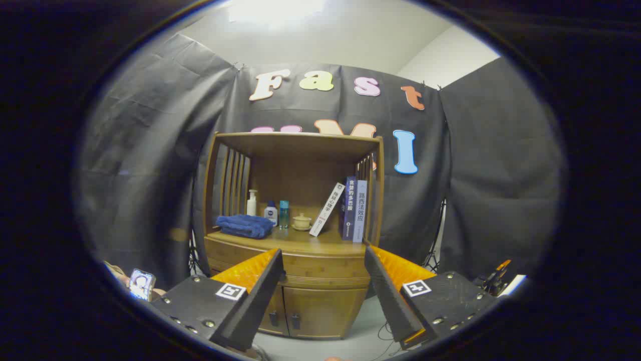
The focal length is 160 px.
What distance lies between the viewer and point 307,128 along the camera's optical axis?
2.814 ft

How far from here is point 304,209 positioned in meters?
0.790

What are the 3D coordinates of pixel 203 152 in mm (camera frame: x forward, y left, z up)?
(769, 738, 239)

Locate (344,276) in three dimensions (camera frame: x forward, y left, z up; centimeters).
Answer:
(41.5, -5.7, -30.1)

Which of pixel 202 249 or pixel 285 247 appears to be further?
pixel 202 249

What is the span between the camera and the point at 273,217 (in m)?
0.714

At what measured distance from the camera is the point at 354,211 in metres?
0.579

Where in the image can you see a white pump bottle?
(252, 203)

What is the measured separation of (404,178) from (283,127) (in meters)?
0.769

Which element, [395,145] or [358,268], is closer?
[358,268]

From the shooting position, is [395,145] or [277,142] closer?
[277,142]

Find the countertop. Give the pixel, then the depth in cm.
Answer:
(300,244), 50.0 cm

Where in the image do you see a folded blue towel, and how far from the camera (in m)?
(244, 225), 0.491 m

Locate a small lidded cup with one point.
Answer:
(302, 221)

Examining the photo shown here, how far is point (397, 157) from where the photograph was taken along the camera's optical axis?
0.867m

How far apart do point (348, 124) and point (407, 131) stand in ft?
1.272

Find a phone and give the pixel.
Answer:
(141, 284)

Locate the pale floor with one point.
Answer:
(383,331)

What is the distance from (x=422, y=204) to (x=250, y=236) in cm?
92.8

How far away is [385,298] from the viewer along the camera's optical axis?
74 millimetres

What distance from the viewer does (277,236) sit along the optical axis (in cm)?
56.3

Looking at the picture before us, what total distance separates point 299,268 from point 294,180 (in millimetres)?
498

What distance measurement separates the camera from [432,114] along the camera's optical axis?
91.1 cm
